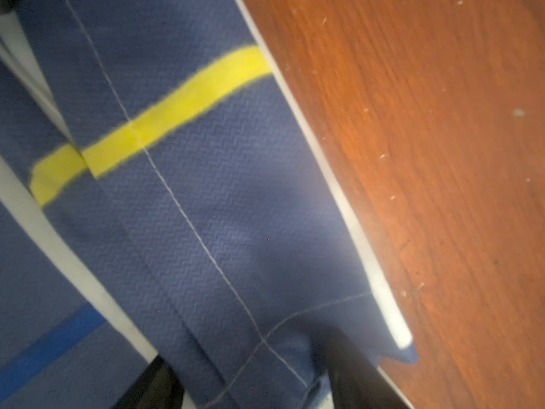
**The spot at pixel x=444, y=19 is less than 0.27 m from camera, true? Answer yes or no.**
yes

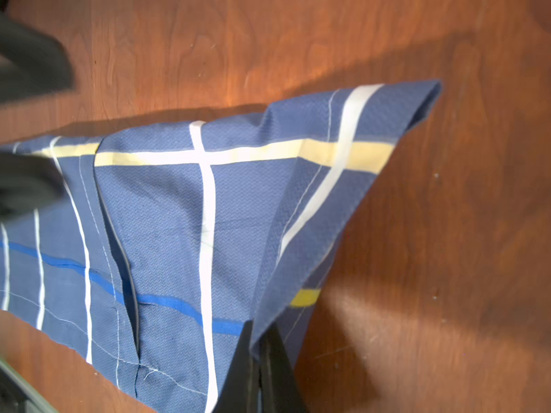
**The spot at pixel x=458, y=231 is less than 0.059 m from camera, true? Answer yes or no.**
no

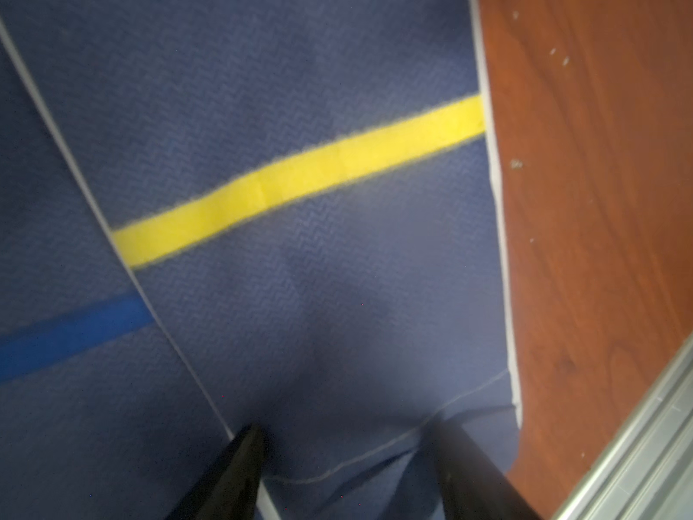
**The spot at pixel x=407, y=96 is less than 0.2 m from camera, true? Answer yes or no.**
yes

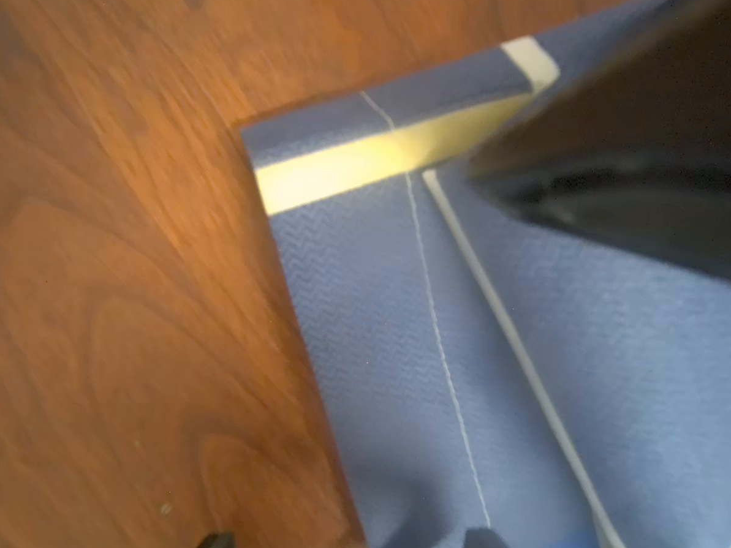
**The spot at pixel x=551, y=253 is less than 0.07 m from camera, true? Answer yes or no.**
no

